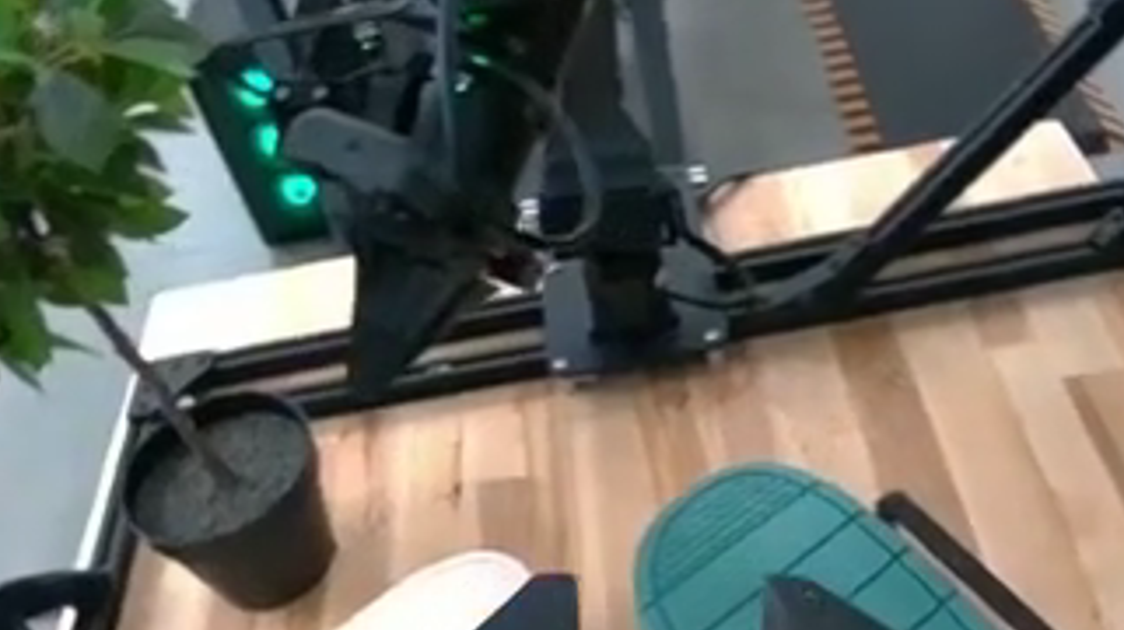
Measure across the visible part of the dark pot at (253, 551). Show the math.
Actual span ~ 11.2 cm
Opposite edges: (133, 524), (319, 487)
Apparent span = sqrt((319 - 133)**2 + (524 - 487)**2) = 190 px
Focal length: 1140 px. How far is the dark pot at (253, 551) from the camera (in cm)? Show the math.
Depth = focal length * actual span / apparent span = 1140 * 11.2 / 190 = 67.2 cm
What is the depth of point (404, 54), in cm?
52.1
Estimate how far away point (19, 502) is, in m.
2.144
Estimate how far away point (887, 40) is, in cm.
256.8
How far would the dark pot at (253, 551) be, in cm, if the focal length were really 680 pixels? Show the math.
Depth = focal length * actual span / apparent span = 680 * 11.2 / 190 = 40.1 cm
